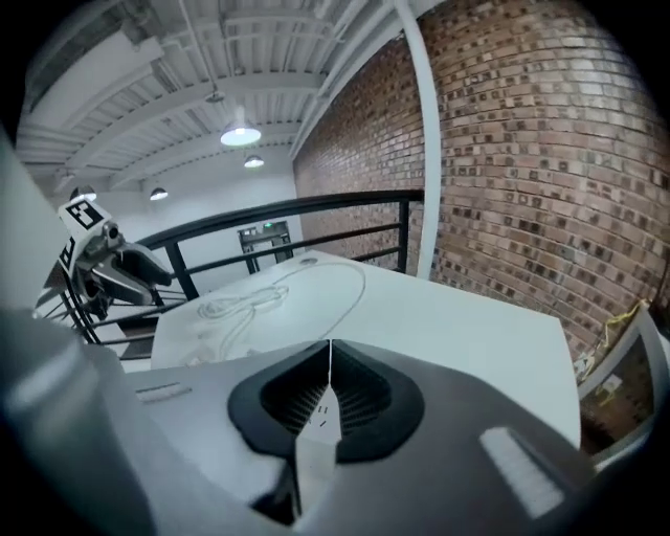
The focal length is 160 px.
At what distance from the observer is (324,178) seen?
8.203 ft

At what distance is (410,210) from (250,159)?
373.4 centimetres

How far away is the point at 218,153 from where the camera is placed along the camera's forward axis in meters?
3.270

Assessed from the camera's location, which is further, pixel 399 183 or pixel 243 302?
pixel 399 183

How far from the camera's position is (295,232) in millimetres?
5218

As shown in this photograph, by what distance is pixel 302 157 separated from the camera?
11.095 feet

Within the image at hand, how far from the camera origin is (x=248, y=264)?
4988mm

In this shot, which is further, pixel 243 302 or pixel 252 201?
pixel 252 201

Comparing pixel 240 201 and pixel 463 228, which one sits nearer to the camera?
pixel 463 228

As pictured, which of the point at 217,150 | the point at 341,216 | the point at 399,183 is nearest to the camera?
the point at 399,183

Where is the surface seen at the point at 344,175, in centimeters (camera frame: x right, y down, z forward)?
(11.4, -112.3, 187.2)

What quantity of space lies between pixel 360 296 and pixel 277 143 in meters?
5.321

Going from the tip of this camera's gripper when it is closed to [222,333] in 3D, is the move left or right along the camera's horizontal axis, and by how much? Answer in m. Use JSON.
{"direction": "left", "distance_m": 0.220}

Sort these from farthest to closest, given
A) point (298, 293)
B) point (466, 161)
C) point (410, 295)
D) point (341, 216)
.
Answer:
point (341, 216) > point (466, 161) > point (298, 293) > point (410, 295)

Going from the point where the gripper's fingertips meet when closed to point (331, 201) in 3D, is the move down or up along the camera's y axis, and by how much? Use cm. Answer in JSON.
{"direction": "up", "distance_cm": 36.2}

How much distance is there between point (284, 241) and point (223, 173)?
2.950 m

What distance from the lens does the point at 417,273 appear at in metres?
1.043

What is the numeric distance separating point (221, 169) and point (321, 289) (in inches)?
209.88

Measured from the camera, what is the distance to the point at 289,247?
2.609ft

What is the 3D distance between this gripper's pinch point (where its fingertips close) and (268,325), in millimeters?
222

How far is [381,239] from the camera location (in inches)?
61.64

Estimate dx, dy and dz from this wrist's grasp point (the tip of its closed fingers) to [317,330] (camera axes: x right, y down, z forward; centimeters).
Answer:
(-2.5, 6.5, 15.1)

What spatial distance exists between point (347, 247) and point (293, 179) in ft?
11.676

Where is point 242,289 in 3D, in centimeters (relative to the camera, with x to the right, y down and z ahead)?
(-26.9, 7.8, 40.8)

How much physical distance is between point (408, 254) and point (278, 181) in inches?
181.39

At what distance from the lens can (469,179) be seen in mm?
646

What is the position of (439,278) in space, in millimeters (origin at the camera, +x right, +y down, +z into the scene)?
(752, 122, 1023)
